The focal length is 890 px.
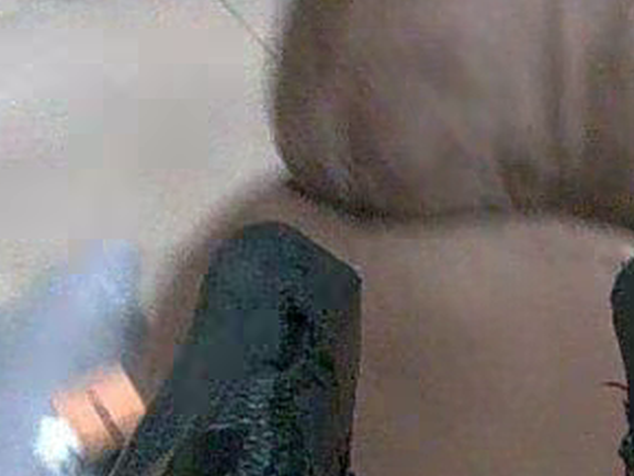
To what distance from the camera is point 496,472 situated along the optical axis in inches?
20.65

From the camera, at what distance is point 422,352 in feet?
1.925

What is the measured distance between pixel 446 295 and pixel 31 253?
0.655m

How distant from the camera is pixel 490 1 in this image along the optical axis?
0.606m

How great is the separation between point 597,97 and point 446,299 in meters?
0.199

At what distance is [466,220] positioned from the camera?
27.97 inches

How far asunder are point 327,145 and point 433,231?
111 mm

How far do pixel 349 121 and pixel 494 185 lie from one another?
142 millimetres

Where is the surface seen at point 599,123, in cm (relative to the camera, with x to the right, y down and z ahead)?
(22.3, -9.0, 67.6)

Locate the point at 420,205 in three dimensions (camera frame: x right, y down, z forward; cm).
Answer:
(8.1, -2.6, 68.8)

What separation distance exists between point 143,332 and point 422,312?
0.631 ft

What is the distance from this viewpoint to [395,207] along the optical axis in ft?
2.247

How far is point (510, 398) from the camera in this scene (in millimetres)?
566

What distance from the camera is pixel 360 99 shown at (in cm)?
62.2

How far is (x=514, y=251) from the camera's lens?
68.8 cm

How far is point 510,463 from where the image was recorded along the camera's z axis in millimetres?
530

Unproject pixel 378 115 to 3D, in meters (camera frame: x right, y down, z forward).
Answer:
(0.045, -0.088, 0.630)
